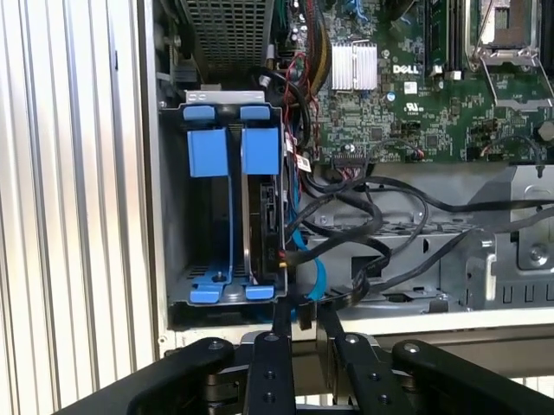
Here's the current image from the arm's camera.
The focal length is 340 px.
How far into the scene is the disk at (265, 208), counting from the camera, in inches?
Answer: It's about 8.1in away.
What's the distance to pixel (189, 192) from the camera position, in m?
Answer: Estimated at 0.274m.
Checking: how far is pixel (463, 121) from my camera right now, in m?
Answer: 0.350m, roughly.
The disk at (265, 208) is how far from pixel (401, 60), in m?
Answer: I get 0.238m.
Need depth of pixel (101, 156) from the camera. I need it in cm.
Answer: Estimated at 33.1cm.
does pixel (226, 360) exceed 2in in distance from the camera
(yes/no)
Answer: Yes.
